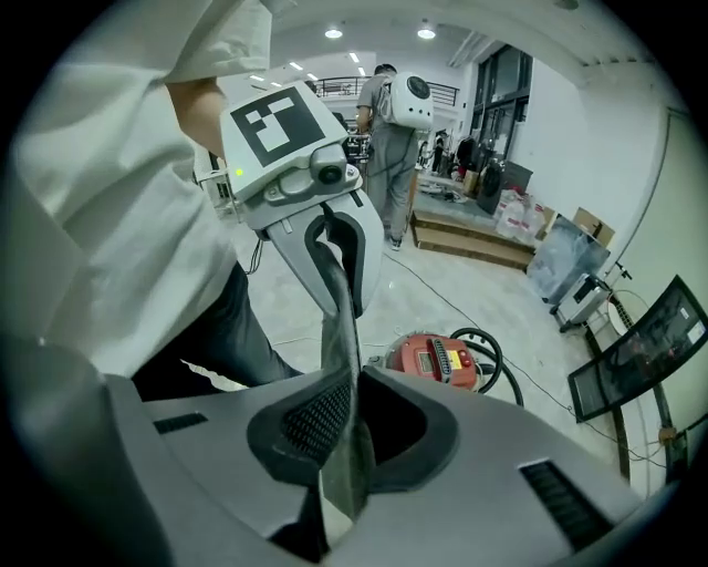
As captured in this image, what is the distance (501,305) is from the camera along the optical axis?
1.076 m

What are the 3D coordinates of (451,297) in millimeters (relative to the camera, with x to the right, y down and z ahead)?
(694, 87, 1133)

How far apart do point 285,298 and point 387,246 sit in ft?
3.378

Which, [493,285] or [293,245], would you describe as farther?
[493,285]

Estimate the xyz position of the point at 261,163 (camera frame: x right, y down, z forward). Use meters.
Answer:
(-0.066, -0.083, 0.088)

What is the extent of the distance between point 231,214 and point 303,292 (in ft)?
7.669

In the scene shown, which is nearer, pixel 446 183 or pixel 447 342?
pixel 447 342

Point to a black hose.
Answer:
[495,356]

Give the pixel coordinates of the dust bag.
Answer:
(341, 332)

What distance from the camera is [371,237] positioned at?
0.145m

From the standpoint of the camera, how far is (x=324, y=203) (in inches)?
5.19

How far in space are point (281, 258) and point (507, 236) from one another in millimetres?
2530

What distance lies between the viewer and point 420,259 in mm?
1438

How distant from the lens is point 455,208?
6.149ft

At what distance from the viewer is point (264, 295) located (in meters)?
1.088

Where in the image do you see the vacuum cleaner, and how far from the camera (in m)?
(439,361), 0.391 m

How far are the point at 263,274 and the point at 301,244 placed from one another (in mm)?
1307

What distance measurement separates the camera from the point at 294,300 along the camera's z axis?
1.066 meters

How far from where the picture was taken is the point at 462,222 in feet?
5.566

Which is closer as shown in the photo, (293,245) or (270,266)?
(293,245)
